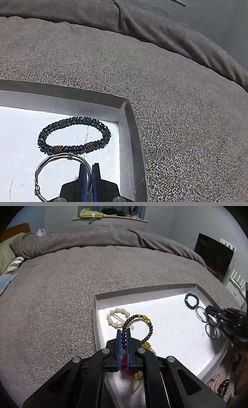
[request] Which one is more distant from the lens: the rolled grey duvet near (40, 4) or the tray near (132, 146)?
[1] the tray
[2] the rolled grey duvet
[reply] 2
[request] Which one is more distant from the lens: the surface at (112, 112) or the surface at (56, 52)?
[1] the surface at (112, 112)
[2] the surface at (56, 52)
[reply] 2
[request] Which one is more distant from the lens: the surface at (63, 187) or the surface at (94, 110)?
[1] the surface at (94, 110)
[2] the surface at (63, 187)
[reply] 1
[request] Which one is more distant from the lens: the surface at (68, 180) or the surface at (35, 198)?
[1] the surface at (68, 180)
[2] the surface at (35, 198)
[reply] 1
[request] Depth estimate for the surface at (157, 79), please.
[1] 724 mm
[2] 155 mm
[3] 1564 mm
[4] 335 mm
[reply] 4
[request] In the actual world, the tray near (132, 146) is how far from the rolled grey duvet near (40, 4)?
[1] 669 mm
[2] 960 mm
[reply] 1
